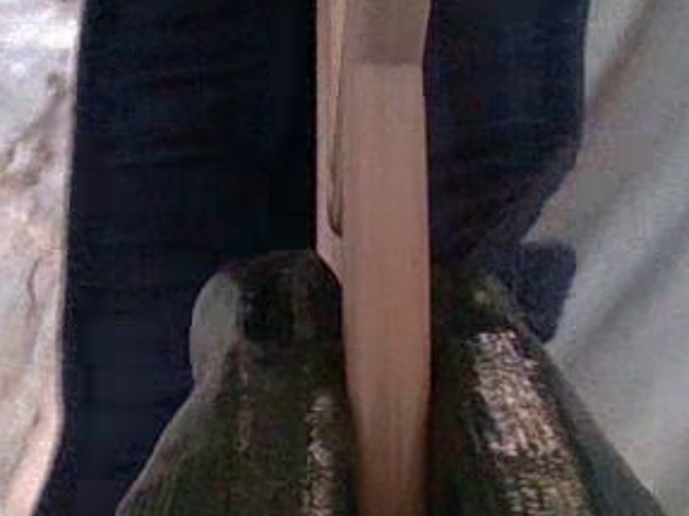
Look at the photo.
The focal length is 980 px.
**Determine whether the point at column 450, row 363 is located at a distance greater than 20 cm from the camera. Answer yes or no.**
No

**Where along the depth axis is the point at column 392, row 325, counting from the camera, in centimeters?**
7.0 cm

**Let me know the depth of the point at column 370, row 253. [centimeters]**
7.2 cm

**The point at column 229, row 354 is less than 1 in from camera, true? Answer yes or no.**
No

